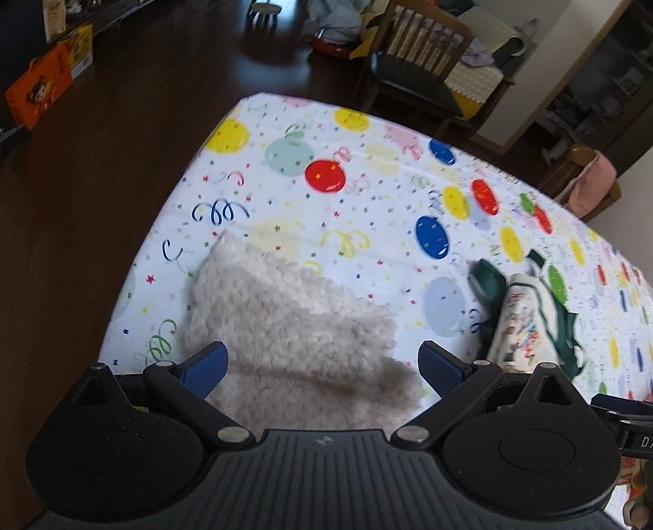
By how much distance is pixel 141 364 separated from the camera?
0.15 metres

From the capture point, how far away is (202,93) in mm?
1315

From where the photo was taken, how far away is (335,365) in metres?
0.16

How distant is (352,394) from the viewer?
16.2 cm

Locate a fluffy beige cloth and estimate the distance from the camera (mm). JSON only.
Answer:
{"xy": [285, 326], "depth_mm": 164}

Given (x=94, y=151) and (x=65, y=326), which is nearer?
(x=65, y=326)

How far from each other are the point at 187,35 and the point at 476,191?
7.961ft

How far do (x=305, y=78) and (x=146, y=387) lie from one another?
6.457 ft

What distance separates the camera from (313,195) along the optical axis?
24.2cm

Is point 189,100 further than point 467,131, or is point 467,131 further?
point 467,131

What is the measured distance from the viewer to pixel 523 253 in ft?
0.98

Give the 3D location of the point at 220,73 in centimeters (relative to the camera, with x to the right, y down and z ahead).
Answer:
(-60.2, -115.0, 143.5)

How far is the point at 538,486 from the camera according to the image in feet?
0.12

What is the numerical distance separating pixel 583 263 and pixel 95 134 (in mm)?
1753

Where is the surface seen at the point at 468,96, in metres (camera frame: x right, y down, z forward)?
(0.839, -1.018, 1.415)

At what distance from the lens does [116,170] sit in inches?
38.83

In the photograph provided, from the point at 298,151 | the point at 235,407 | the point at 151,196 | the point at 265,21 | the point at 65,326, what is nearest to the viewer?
the point at 235,407

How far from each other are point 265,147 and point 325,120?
3.23 inches
